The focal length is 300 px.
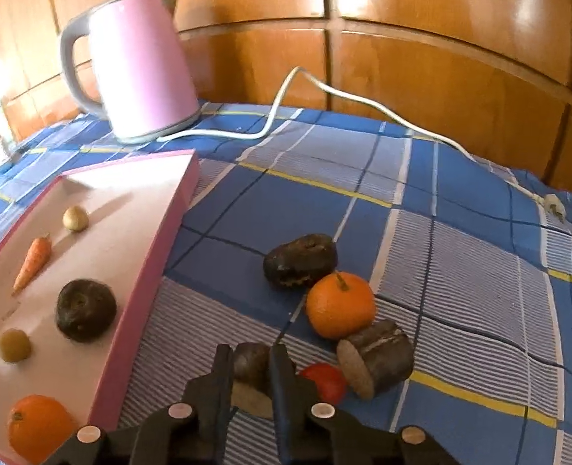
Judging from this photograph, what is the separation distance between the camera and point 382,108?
0.384 metres

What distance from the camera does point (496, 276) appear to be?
0.203 m

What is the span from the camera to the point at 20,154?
56.2cm

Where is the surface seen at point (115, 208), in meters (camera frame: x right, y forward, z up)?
(-0.167, 0.263, 0.028)

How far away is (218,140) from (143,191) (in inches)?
5.13

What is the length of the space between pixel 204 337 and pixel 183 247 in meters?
0.084

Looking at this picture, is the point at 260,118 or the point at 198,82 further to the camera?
the point at 198,82

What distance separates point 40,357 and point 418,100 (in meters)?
0.532

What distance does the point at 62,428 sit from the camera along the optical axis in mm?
89

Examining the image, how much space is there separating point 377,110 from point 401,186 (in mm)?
187

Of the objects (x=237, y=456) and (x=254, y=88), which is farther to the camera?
(x=254, y=88)

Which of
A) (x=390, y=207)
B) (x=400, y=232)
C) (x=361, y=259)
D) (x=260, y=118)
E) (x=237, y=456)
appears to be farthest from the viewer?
(x=260, y=118)

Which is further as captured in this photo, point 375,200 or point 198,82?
point 198,82

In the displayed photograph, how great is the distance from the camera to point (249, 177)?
0.299 m

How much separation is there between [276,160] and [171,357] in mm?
238

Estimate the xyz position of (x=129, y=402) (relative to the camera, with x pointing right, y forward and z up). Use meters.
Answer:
(-0.084, 0.126, -0.091)

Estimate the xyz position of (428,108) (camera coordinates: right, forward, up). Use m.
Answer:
(0.219, 0.393, 0.193)

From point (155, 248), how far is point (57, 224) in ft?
0.576

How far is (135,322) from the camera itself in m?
0.148

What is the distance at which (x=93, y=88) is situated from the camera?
648mm

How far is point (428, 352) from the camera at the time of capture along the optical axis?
0.156 m

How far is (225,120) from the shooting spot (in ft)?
1.422

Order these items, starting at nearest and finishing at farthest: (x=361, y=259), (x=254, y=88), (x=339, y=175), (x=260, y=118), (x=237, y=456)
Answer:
1. (x=237, y=456)
2. (x=361, y=259)
3. (x=339, y=175)
4. (x=260, y=118)
5. (x=254, y=88)
